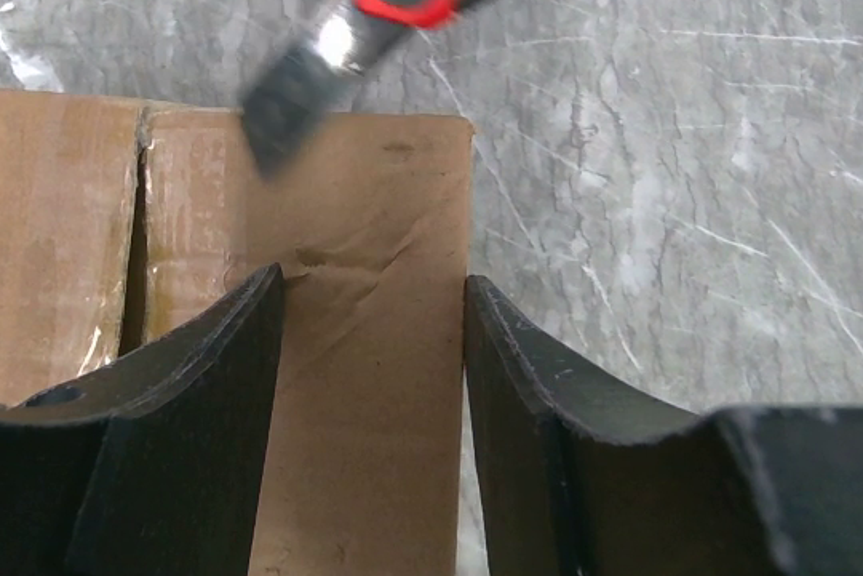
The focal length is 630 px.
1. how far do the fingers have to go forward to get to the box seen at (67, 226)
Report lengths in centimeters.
The box seen at (67, 226) is 0.8 cm ahead.
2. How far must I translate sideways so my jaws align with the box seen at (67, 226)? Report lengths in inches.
It's 2.9 in left.
